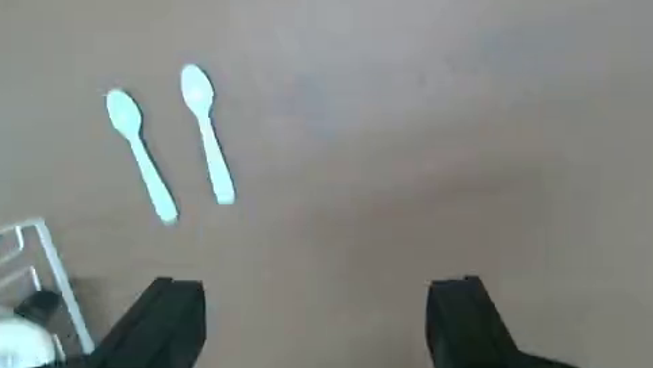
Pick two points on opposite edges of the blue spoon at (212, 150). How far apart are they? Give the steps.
True span ≈ 15.9 cm
Edge pixels: (191, 63), (225, 203)
Apparent span = √((225 − 191)² + (203 − 63)²) = 144 px
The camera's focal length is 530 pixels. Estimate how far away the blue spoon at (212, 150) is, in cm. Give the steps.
Depth = focal length × true span ÷ apparent span = 530 × 15.9 ÷ 144 = 58.5 cm
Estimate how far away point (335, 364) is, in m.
0.600
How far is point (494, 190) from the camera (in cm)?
57.2
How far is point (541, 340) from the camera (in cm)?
58.6
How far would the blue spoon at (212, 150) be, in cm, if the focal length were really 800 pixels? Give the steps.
Depth = focal length × true span ÷ apparent span = 800 × 15.9 ÷ 144 = 88.3 cm
